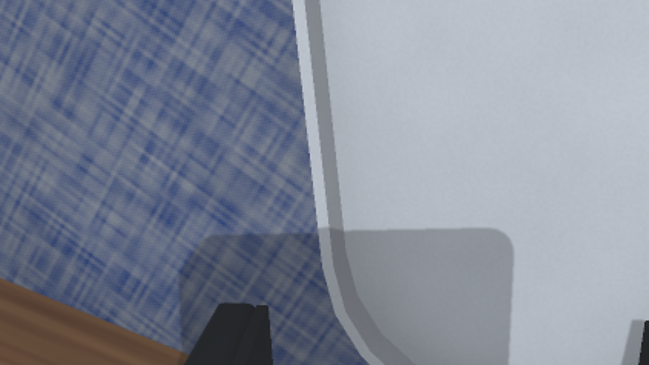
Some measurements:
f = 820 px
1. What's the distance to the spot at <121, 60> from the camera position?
Roughly 7.0 inches from the viewpoint.
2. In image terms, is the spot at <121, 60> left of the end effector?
yes
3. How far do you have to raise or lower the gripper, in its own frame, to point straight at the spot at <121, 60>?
Moving 1.9 inches up aligns it.
